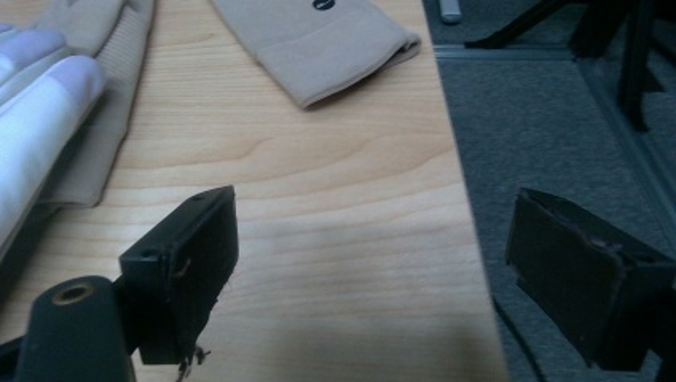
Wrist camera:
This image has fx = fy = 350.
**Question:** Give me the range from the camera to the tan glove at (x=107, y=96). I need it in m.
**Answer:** 0.180 m

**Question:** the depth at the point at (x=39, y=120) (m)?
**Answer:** 0.138 m

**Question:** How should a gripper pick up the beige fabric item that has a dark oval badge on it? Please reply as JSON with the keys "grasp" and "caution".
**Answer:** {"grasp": "pinch a fold of the fabric near its open edge and lift gently", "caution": "it is soft and lies flat, so avoid pressing hard into the table"}

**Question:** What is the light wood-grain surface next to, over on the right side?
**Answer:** The wood-grain tabletop is next to a dark grey carpeted floor area, which lies beyond its right edge.

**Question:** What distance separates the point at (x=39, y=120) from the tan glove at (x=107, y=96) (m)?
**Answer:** 0.047 m

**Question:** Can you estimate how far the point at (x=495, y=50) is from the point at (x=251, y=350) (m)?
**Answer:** 1.350 m

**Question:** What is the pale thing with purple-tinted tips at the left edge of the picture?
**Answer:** A white and lilac glove

